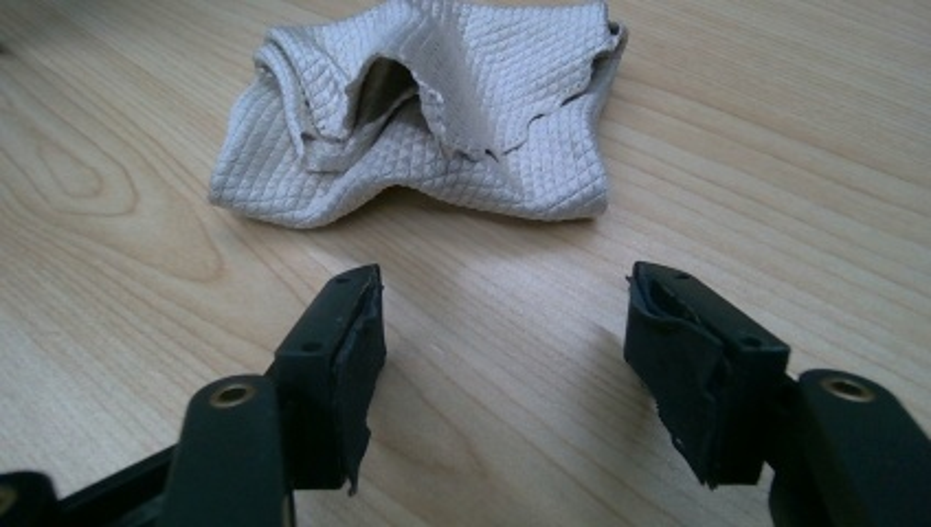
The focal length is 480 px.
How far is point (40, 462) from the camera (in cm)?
9.7
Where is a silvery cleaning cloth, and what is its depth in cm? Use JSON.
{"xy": [431, 95], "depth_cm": 8.9}
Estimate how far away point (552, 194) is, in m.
0.118
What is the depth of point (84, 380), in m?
0.105
